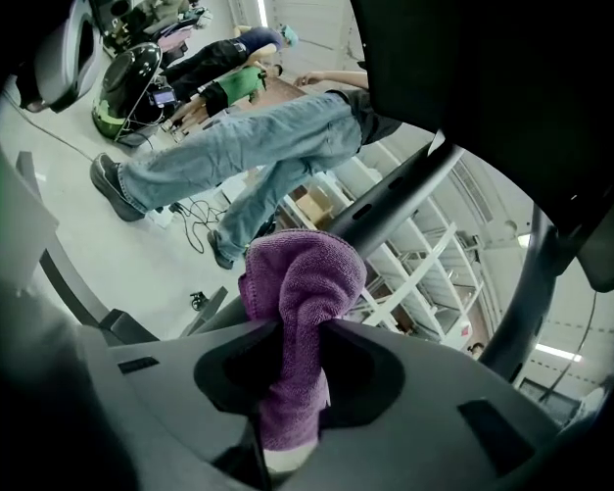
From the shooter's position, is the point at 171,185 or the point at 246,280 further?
the point at 171,185

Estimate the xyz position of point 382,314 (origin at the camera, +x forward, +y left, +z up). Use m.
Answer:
(1.231, -0.706, -0.643)

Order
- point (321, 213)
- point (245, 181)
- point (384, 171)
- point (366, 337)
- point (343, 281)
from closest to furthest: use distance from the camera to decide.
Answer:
point (366, 337) → point (343, 281) → point (321, 213) → point (384, 171) → point (245, 181)

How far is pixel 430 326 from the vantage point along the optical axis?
1410 millimetres

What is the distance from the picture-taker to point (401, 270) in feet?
4.239

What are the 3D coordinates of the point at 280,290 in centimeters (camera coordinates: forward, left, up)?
(10.9, 2.0, -3.4)

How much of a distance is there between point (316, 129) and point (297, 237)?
57.4cm

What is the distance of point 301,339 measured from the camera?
0.093m

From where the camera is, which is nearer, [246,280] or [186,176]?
[246,280]

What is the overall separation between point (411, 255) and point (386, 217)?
79.99 inches

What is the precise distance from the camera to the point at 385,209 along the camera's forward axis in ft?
0.400

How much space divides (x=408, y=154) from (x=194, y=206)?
3042mm

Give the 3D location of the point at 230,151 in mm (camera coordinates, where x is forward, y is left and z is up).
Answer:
(367, 228, 281)

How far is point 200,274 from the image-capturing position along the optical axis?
1.638 feet

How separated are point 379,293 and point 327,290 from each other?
2.123 m

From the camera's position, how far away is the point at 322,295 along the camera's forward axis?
0.099m

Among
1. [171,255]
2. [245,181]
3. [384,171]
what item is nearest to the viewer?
[171,255]

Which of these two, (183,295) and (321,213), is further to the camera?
(321,213)

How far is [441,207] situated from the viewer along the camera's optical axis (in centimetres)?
190.5

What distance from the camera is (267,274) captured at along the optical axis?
10.9 cm

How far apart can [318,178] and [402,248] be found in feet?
4.633

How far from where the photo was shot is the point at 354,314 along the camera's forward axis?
1815 mm

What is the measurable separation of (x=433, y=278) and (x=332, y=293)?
219.8cm
